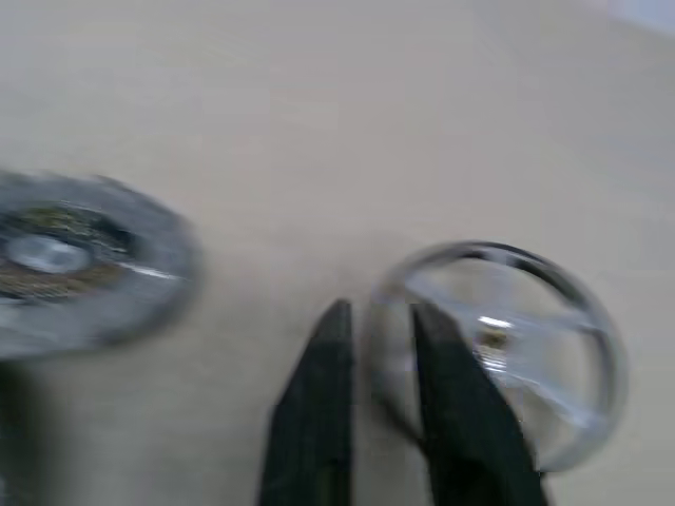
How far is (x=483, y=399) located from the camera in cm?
6.8

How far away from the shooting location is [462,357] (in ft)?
0.246

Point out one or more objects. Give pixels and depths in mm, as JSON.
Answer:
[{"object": "rotor", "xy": [506, 348], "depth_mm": 102}]

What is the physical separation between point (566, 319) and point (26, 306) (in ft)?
0.453

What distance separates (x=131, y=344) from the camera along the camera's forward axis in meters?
0.109

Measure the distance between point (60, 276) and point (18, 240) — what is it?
0.059 feet

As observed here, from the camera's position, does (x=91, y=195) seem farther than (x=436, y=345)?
Yes

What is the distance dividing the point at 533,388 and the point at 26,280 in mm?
130

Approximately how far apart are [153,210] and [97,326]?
0.147 feet

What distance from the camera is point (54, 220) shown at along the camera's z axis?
0.122m

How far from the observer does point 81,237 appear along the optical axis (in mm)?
120

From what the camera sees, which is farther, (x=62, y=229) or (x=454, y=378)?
(x=62, y=229)

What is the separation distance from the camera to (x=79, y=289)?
10.9cm

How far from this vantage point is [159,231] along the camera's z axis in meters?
0.129

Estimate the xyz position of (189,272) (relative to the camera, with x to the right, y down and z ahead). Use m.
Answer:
(-0.043, 0.006, 0.126)

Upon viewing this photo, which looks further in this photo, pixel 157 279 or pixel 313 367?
pixel 157 279

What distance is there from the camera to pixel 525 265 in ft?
0.364

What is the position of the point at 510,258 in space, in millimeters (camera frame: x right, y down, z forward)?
(48, 2, 112)
